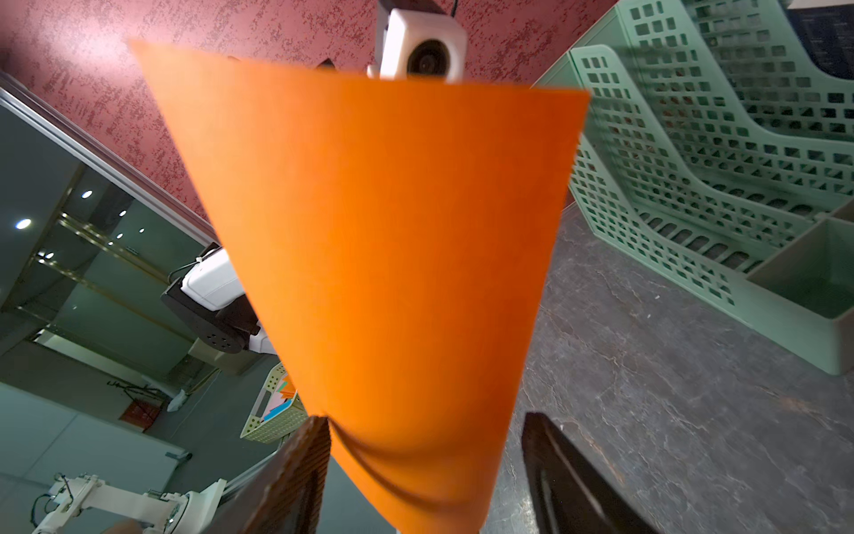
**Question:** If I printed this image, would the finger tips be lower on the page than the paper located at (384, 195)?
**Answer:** Yes

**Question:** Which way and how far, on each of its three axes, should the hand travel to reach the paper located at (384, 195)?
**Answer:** Left by 0.7 centimeters, then up by 7.4 centimeters, then back by 1.0 centimeters

